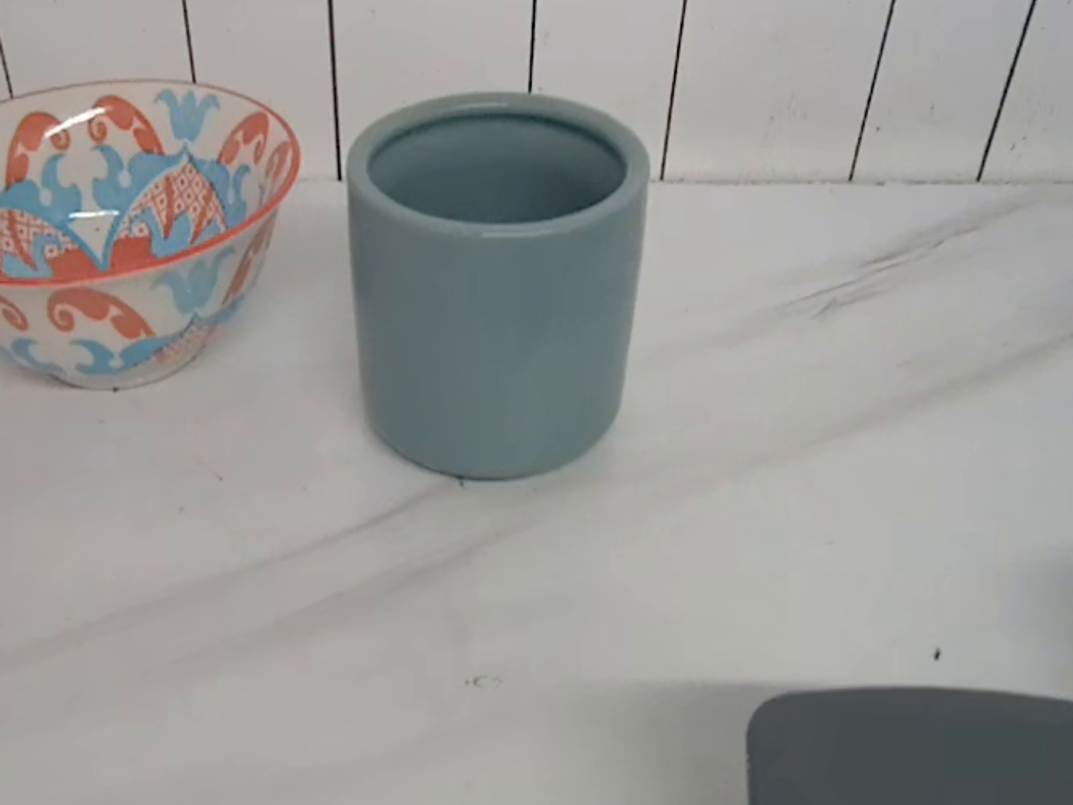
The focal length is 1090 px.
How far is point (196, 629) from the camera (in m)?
0.25
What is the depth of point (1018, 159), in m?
0.43
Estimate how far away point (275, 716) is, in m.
0.23
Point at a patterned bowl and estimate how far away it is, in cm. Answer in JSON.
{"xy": [81, 209], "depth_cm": 34.8}
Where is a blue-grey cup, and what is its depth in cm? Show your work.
Location: (490, 183)
Opposite edges: (497, 94), (497, 477)
Span in pixels = 477 - 94 = 383 px
Physical span ≈ 9.5 cm
Depth = focal length · physical span / span in pixels = 1090 · 9.5 / 383 = 27.0 cm
